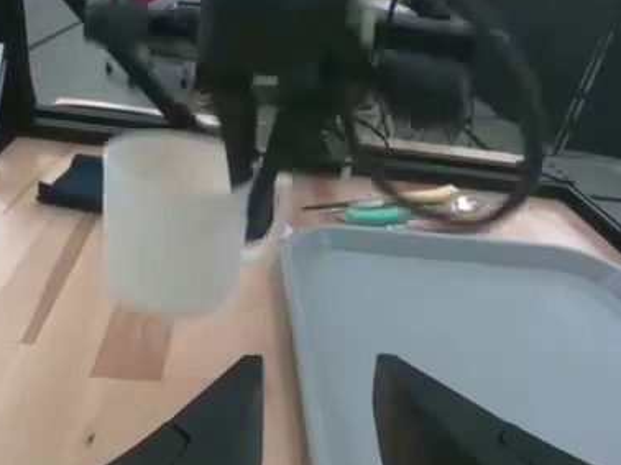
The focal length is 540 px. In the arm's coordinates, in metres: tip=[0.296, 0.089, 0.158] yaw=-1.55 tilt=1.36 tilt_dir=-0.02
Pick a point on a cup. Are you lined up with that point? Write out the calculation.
Cup: pixel (171, 222)
Going straight down, the gripper lands: below the image
Gap right in the image: about -0.052 m
Gap up in the image: about 0.171 m
Image right, in the arm's axes = (cos(yaw), sin(yaw)) = (cos(-1.55), sin(-1.55)) = (0.021, -1.000)
Image up, in the arm's axes = (-sin(yaw), cos(yaw)) = (1.000, 0.021)
Move = gap right * image right + gap up * image up = -0.052 * (0.021, -1.000) + 0.171 * (1.000, 0.021) = (0.170, 0.056) m
New position = tip + move = (0.296, 0.089) + (0.170, 0.056) = (0.466, 0.145) m
Distance to move = sqrt(0.170^2 + 0.056^2) = 0.179 m
Lined up (within 0.02 m)? 0.179 >= 0.02, so no
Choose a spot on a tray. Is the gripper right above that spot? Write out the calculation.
Tray: pixel (513, 362)
Going straight down, the gripper lands: below the image
Gap right in the image: about 0.208 m
Gap up in the image: about 0.229 m
Image right, in the arm's axes = (cos(yaw), sin(yaw)) = (cos(-1.55), sin(-1.55)) = (0.021, -1.000)
Image up, in the arm's axes = (-sin(yaw), cos(yaw)) = (1.000, 0.021)
Move = gap right * image right + gap up * image up = 0.208 * (0.021, -1.000) + 0.229 * (1.000, 0.021) = (0.233, -0.203) m
New position = tip + move = (0.296, 0.089) + (0.233, -0.203) = (0.529, -0.114) m
Distance to move = sqrt(0.233^2 + (-0.203)^2) = 0.309 m
Lined up (within 0.02 m)? 0.309 >= 0.02, so no
